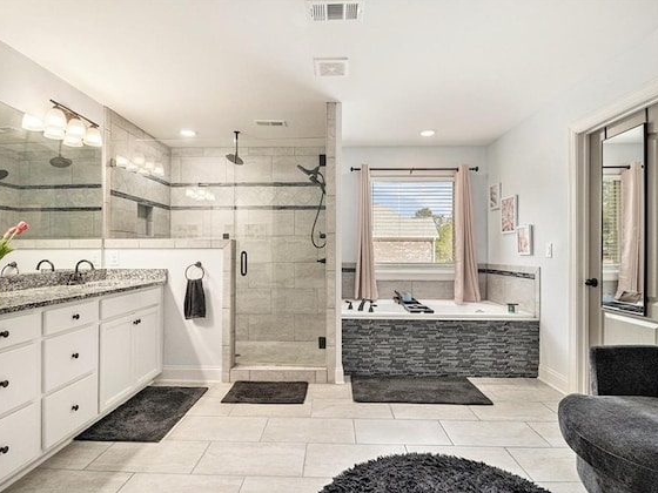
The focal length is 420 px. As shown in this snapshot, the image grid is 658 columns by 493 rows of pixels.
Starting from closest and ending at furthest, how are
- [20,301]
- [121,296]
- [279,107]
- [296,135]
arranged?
[20,301], [121,296], [279,107], [296,135]

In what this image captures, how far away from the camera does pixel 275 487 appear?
196 cm

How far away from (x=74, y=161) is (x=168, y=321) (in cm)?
147

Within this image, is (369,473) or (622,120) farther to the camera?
(622,120)

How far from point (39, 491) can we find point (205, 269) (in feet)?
6.35

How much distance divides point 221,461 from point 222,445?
19 centimetres

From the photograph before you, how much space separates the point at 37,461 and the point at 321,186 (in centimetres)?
278

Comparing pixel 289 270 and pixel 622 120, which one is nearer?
pixel 622 120

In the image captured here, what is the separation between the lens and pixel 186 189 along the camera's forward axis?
14.4ft

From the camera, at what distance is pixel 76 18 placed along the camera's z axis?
226 centimetres

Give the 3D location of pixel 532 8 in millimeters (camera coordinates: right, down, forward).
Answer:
(1054, -1233, 2235)

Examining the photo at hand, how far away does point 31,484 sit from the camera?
197 centimetres

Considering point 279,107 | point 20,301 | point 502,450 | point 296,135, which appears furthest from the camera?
point 296,135

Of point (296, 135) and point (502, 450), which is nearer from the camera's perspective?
point (502, 450)

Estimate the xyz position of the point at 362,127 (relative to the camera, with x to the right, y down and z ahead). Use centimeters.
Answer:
(33, -120, 428)

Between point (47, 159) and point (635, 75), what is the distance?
389cm

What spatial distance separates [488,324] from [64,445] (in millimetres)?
3285

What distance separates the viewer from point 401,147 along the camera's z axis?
5024 mm

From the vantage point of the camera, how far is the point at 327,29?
2.41m

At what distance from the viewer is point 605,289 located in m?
3.06

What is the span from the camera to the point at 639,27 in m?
2.43

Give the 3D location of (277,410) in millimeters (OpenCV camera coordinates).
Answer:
(-359, 1146, 2946)

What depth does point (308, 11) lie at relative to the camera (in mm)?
2185
